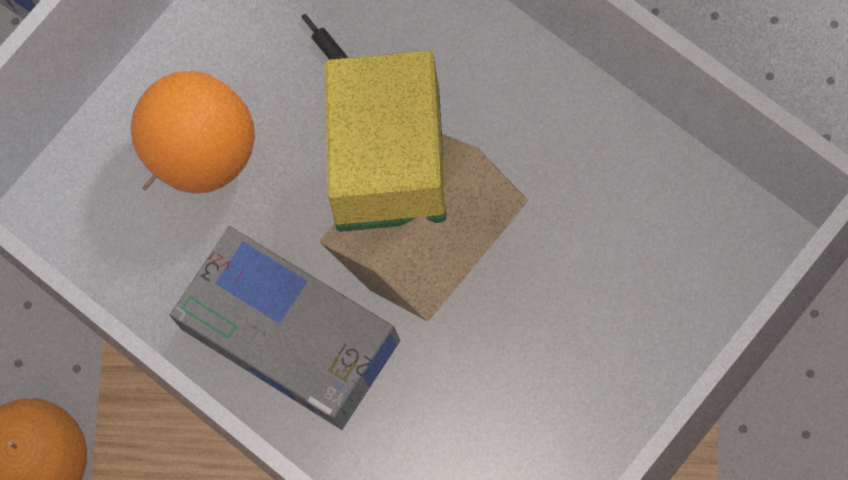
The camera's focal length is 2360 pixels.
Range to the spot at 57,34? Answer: Around 1.3 metres
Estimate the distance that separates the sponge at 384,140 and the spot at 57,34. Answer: Around 0.2 metres
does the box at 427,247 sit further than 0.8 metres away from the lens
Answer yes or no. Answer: Yes
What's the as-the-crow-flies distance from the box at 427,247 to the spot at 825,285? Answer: Around 0.2 metres
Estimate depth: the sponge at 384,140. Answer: Around 1.2 metres
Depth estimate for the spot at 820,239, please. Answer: Around 1.2 metres
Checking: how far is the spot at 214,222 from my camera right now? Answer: Around 1.3 metres
